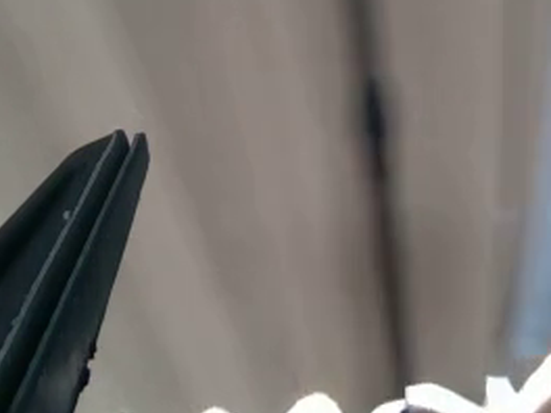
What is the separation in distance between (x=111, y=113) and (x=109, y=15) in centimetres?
13.7

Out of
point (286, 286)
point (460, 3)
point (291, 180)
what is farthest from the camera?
point (286, 286)

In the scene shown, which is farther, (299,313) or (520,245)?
(299,313)

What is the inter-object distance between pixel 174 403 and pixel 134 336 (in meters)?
0.212

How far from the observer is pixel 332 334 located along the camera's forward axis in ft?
3.580

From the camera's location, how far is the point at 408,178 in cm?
91.1

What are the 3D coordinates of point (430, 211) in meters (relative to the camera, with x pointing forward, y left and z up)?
(0.931, -0.212, -0.007)

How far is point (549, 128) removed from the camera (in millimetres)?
745

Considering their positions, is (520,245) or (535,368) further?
(535,368)

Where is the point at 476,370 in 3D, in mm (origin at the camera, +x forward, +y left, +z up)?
(1131, -334, -273)

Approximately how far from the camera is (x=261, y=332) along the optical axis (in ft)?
3.618

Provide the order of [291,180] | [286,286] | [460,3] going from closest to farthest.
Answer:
[460,3] < [291,180] < [286,286]

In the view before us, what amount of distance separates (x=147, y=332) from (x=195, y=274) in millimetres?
231

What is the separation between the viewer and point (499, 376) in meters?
1.140

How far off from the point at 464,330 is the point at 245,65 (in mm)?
575

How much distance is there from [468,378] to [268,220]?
489mm

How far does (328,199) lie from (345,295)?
0.663 ft

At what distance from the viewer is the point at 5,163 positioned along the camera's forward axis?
86.7 cm

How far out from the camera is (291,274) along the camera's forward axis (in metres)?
1.030

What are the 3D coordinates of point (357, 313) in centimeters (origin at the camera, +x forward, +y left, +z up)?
(105.5, -12.6, -16.4)

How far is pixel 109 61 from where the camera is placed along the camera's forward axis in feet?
2.395

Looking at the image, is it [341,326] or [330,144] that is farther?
[341,326]

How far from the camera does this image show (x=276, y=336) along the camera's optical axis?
1.131 m
